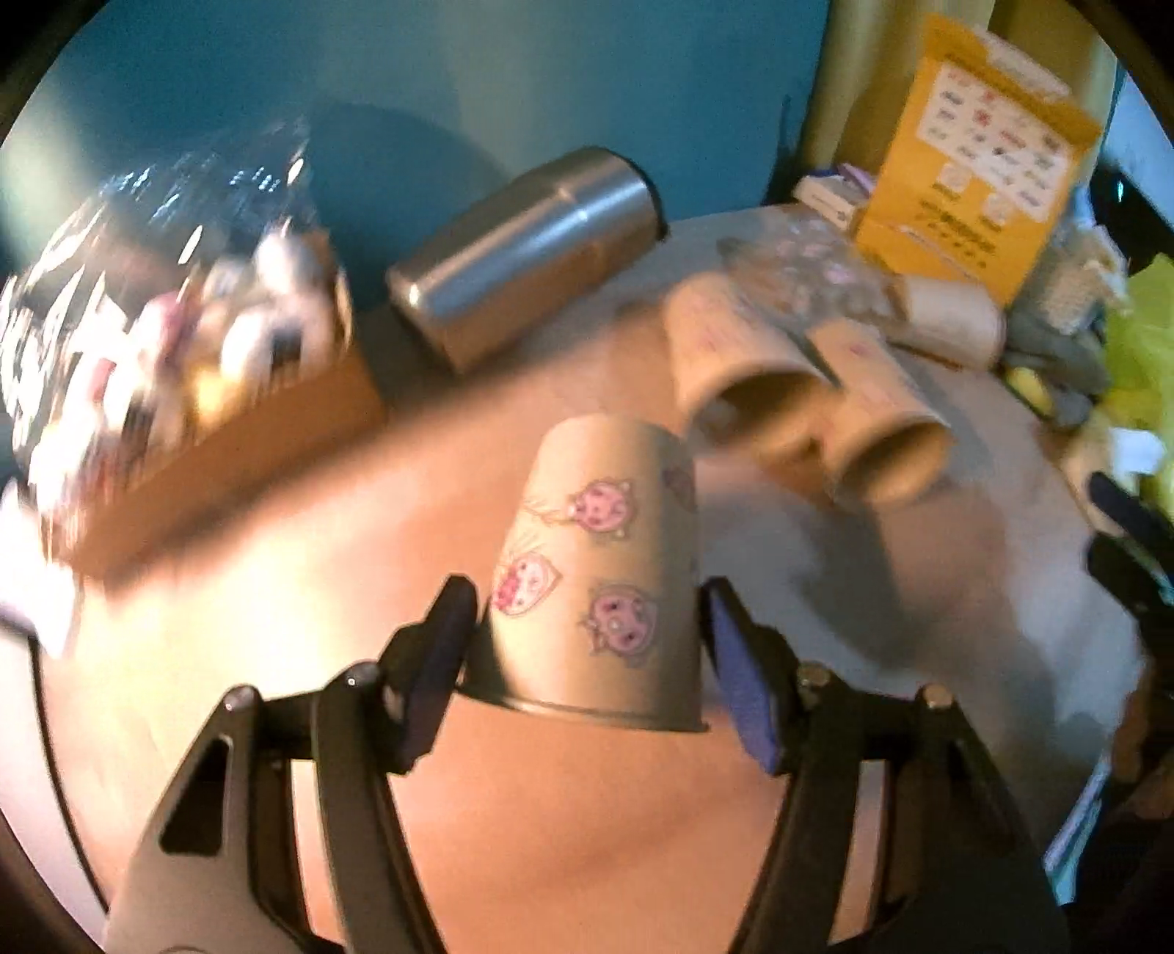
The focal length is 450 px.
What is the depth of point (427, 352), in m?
0.250
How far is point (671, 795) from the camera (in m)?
0.148
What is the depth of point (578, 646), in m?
0.091
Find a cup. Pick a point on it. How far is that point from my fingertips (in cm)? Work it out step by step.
Where the fingertips would meet: pixel (583, 596), depth: about 13.1 cm
Cup: pixel (588, 630), depth: about 9.3 cm
Forward = object depth - fingertip depth = 9.3 - 13.1 = -3.8 cm
Right of the fingertips: about 0.1 cm
Down from the fingertips: about -0.2 cm
Total distance = sqrt(forward^2 + right^2 + down^2) = sqrt((-3.8)^2 + 0.1^2 + (-0.2)^2) = 3.8 cm
